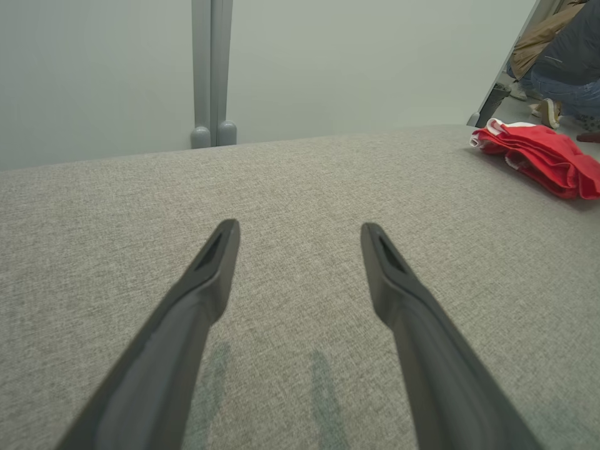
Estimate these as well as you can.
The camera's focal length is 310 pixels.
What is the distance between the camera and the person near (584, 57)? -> 55.7 inches
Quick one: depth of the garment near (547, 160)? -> 13.0 inches
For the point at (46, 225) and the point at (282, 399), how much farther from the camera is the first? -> 1.7 inches
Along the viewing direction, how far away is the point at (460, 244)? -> 9.1 inches
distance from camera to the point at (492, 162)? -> 15.1 inches
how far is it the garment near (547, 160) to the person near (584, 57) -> 68.1 inches
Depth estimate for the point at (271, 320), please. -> 6.0 inches
